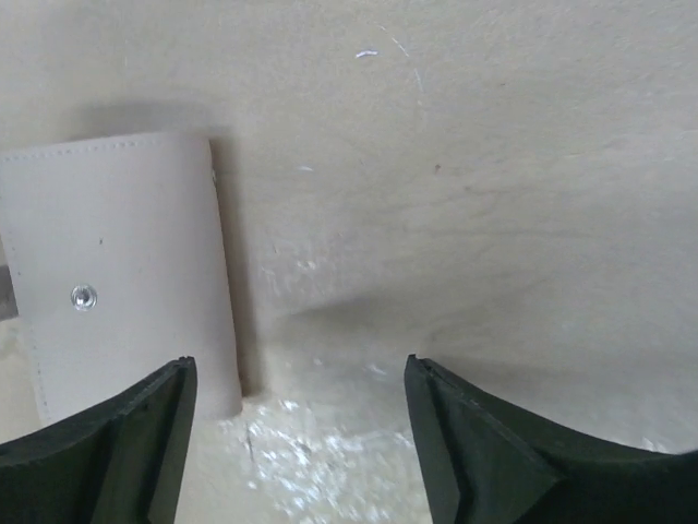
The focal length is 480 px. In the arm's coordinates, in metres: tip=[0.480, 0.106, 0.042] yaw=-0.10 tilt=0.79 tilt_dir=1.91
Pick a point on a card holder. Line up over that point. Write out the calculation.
Card holder: at (110, 262)
Going straight down, the gripper lands at: (330, 334)
Gap right in the picture ≈ -0.066 m
Gap up in the picture ≈ 0.027 m
Picture right, in the arm's axes = (cos(yaw), sin(yaw)) = (cos(-0.10), sin(-0.10)) = (0.995, -0.100)
Picture up, in the arm's axes = (-sin(yaw), cos(yaw)) = (0.100, 0.995)
Move = gap right × picture right + gap up × picture up = -0.066 × (0.995, -0.100) + 0.027 × (0.100, 0.995) = (-0.063, 0.033) m
Target = tip + move = (0.480, 0.106) + (-0.063, 0.033) = (0.417, 0.139) m
Length of the move = √((-0.063)² + 0.033²) = 0.071 m
Lined up already (within 0.02 m)? 0.071 ≥ 0.02, so no
